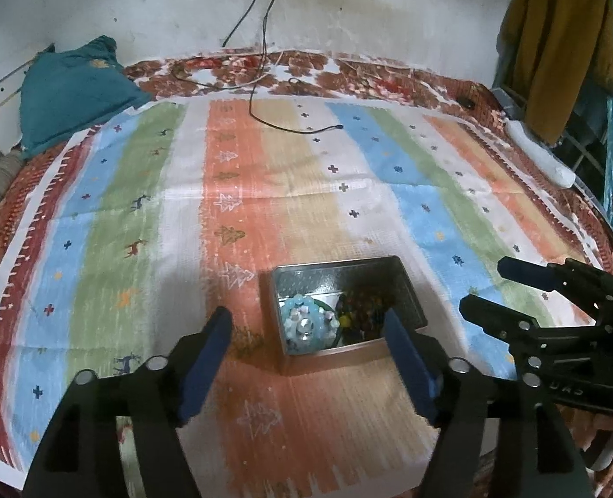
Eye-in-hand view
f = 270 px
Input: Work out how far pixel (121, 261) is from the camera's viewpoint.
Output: 294 mm
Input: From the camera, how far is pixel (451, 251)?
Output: 388 mm
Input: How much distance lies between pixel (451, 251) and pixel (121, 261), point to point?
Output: 478 mm
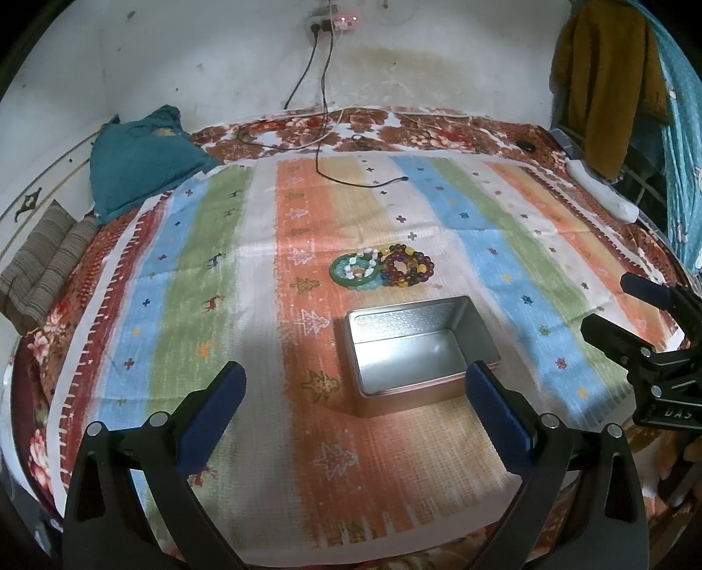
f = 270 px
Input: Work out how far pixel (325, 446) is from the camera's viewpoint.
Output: 224 mm
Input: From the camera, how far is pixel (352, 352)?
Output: 238 mm
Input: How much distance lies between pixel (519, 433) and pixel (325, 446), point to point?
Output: 208 mm
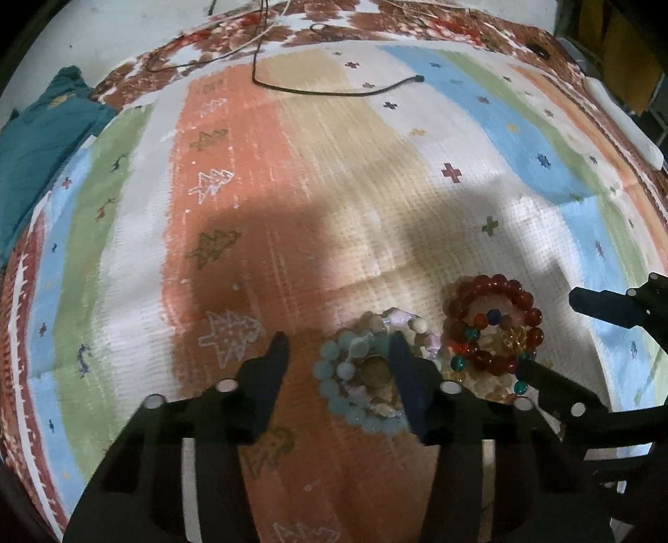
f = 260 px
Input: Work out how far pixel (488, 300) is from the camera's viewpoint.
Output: 145 mm
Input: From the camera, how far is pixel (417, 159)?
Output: 186 mm
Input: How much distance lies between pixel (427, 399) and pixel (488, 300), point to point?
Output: 103 mm
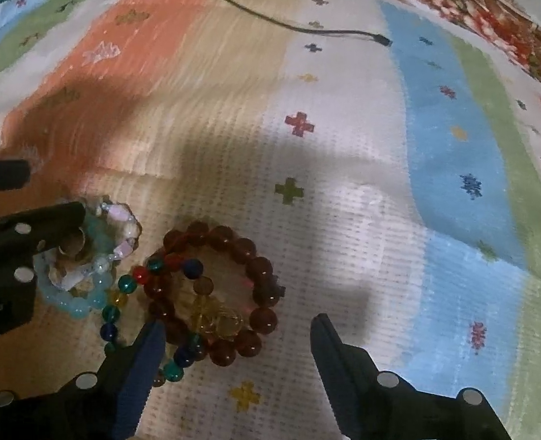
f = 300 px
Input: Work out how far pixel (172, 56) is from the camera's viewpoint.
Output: 217 mm
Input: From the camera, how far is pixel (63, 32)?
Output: 227 mm
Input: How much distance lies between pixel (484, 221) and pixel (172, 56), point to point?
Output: 275 mm
